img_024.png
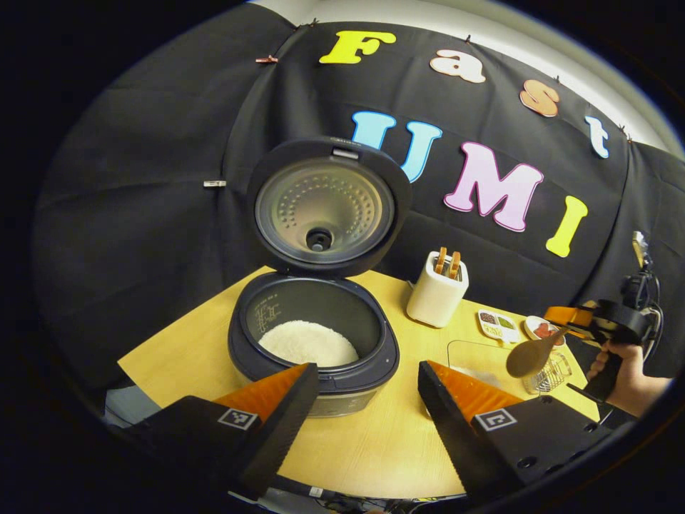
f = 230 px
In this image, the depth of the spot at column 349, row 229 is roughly 35.8 cm.
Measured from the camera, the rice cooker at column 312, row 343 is 35.2 cm away.
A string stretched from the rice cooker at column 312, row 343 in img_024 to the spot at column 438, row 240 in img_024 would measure 63.2 cm.
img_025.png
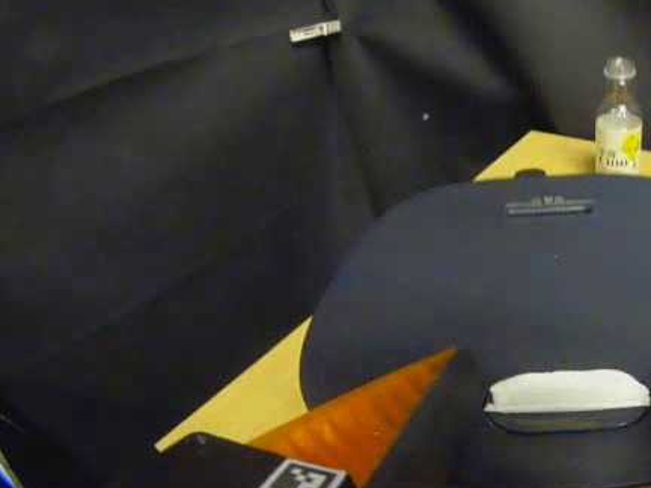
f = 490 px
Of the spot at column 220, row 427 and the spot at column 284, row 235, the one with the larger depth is the spot at column 284, row 235.
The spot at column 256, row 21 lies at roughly 78.8 cm from the camera.
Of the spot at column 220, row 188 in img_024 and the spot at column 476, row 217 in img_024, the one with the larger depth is the spot at column 220, row 188 in img_024.
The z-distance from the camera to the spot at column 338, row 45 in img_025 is 88.7 cm.
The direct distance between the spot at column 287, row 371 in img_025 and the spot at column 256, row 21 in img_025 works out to 65.1 cm.
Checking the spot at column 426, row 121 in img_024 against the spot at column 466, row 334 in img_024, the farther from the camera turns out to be the spot at column 426, row 121 in img_024.
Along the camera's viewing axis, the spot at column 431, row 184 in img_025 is 96.8 cm out.
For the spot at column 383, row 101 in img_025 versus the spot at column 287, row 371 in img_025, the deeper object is the spot at column 383, row 101 in img_025.
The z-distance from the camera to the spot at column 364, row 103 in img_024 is 67.8 cm.
